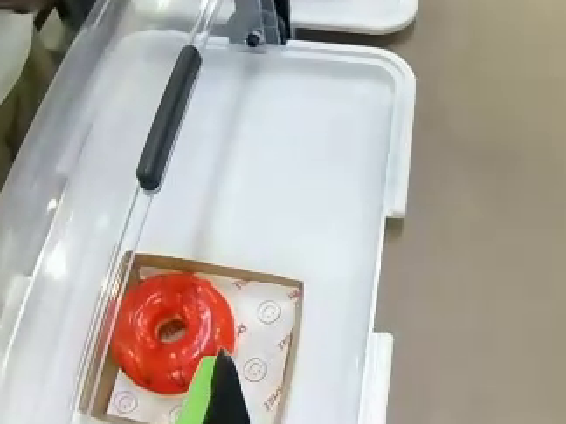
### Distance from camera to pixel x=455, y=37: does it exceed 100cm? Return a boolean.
false

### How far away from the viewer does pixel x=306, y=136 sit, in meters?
0.563m from the camera.

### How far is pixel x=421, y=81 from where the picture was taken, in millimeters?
I'd estimate 594mm.

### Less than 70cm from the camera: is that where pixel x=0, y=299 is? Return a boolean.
true

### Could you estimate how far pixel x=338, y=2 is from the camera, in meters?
Roughly 0.634m.

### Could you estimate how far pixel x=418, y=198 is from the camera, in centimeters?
Depth: 53.2cm.

